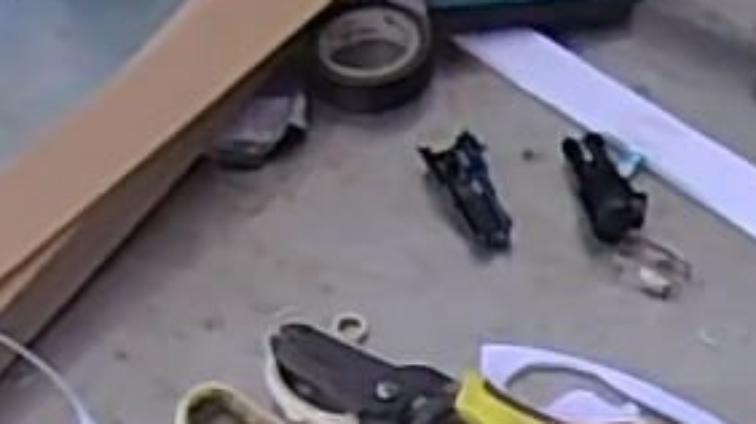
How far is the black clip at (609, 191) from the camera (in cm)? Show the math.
Edges: (584, 133), (627, 245)
Real size ~ 5.3 cm
Size in the image = sqrt((627 - 584)**2 + (245 - 133)**2) = 120 px
Focal length ~ 1520 px
Depth = focal length * real size / size in the image = 1520 * 5.3 / 120 = 67.1 cm
